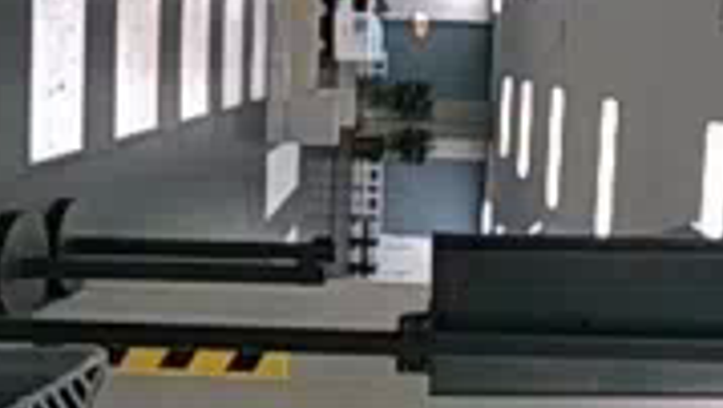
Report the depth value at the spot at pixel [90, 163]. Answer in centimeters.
Approximately 310.4 centimeters.

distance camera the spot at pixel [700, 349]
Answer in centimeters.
Approximately 168.8 centimeters.

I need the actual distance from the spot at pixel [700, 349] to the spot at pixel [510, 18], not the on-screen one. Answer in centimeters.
Approximately 958.5 centimeters.

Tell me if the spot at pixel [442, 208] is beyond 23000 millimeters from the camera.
No.

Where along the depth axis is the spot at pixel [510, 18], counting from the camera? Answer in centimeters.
Approximately 1081.7 centimeters.

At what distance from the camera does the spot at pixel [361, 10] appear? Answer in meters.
Approximately 9.499 meters.

